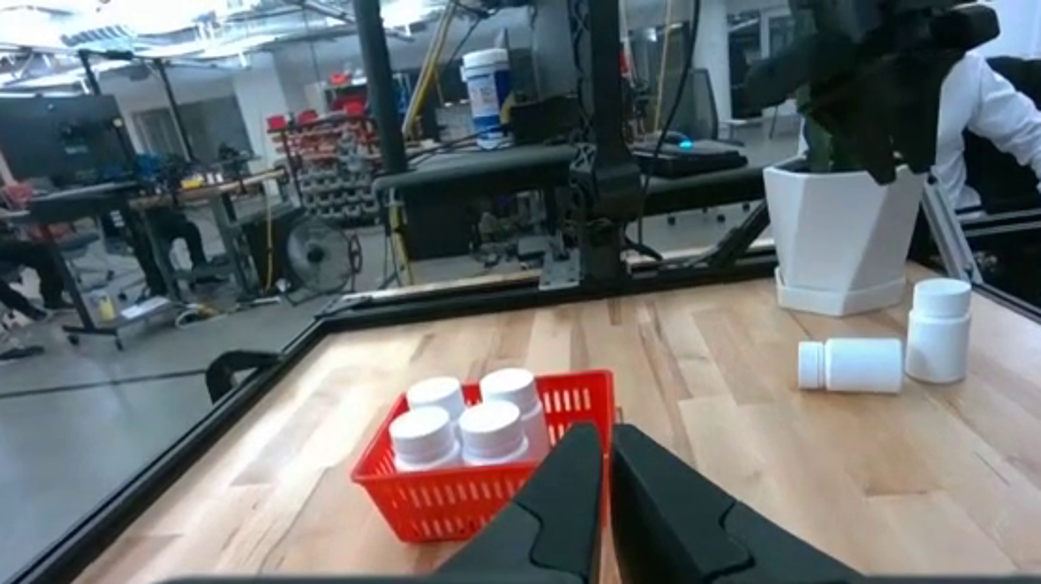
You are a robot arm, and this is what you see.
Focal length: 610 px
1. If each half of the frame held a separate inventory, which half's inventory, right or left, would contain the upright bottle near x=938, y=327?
right
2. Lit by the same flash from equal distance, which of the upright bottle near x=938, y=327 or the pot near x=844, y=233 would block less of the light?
the upright bottle
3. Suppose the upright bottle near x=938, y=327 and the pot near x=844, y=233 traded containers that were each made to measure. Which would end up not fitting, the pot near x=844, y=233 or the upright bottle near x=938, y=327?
the pot
